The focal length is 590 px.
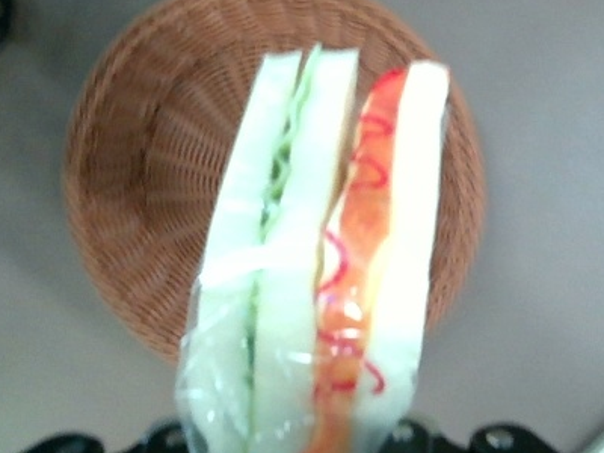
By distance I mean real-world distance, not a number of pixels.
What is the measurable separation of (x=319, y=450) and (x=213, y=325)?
0.033m

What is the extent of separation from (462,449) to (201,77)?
1.223ft

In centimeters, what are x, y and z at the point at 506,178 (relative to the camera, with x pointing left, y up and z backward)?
(-15.5, 3.6, -42.9)

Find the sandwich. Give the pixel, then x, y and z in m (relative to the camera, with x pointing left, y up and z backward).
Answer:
(323, 275), at (-0.005, -0.010, -0.126)

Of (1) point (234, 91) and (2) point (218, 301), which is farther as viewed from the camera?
(1) point (234, 91)

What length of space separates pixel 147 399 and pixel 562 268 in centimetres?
36.2

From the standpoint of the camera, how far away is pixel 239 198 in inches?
5.41

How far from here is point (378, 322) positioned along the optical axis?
0.124 meters

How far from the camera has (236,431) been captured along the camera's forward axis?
0.118 m

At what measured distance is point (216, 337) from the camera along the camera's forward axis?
0.404ft

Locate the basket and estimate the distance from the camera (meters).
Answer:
(144, 169), 0.464 meters

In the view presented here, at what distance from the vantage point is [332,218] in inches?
5.24

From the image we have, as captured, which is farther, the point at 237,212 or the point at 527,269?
the point at 527,269

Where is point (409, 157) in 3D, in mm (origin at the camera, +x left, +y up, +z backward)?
(-27, 17, -144)

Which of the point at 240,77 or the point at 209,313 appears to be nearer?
the point at 209,313

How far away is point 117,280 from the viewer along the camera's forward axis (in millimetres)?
450

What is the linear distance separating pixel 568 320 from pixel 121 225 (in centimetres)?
35.2

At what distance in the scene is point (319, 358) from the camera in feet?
0.393

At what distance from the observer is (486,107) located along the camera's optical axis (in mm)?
419
